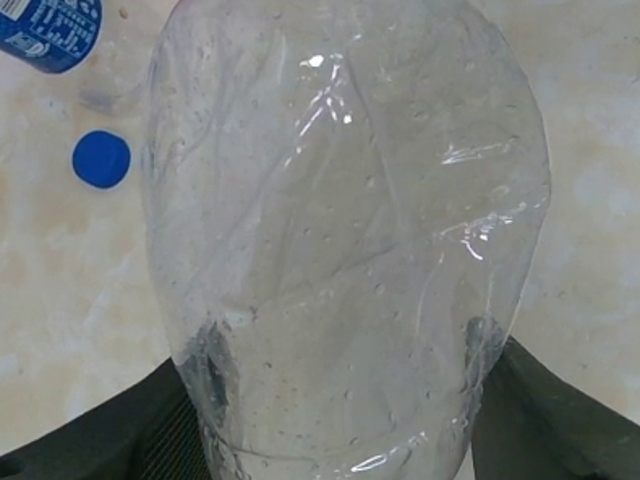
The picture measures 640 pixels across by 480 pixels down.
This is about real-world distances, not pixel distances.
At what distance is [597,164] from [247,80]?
0.233 meters

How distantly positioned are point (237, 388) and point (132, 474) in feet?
0.110

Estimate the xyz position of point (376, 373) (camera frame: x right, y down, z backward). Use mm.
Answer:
(9, 21, -111)

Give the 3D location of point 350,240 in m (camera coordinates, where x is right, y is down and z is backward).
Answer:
(0.005, 0.000, -0.108)

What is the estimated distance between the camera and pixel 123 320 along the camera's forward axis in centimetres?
36.9

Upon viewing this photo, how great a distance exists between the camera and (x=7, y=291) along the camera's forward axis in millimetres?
402

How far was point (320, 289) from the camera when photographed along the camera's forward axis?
0.108 m

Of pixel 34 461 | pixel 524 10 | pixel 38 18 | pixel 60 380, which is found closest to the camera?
pixel 34 461

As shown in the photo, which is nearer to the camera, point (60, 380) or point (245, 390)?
point (245, 390)

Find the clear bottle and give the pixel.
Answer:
(341, 232)

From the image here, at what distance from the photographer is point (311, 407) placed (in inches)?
4.33

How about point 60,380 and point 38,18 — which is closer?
point 38,18

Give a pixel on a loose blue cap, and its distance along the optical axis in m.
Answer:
(99, 159), 0.381 m

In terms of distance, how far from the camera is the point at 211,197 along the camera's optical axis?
10.4 centimetres

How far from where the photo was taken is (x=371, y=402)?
11.1 cm

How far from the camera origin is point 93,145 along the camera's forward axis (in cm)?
38.3

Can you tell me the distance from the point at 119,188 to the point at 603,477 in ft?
1.135

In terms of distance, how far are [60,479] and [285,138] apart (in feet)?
0.182

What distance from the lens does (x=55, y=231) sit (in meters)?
0.397
